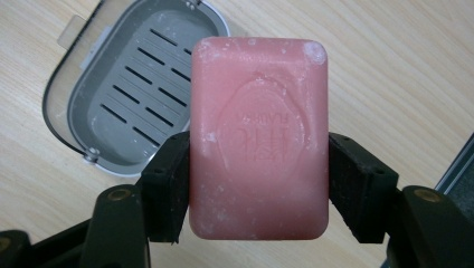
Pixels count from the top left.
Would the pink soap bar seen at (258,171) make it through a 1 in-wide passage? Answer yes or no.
no
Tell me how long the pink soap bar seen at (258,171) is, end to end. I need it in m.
close to 0.070 m
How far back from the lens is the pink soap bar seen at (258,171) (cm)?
The depth is 8.3 cm.
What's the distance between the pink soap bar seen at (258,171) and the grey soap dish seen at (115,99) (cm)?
They're about 14.2 cm apart.
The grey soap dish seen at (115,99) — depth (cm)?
Looks like 17.9 cm.
